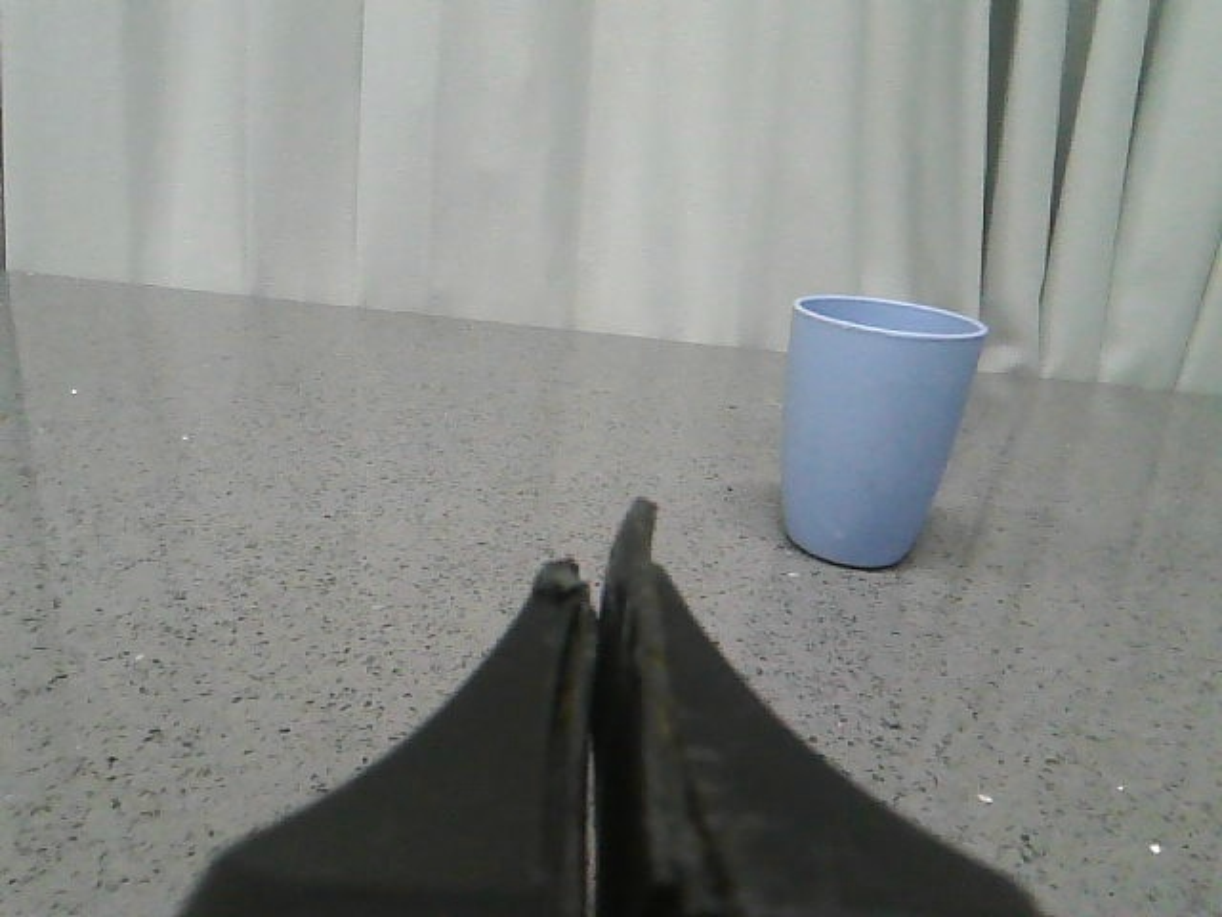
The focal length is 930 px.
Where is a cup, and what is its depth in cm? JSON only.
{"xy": [881, 371], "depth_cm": 36.4}
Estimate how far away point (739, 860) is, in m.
0.06
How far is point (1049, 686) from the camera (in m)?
0.33
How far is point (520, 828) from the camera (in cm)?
6.2
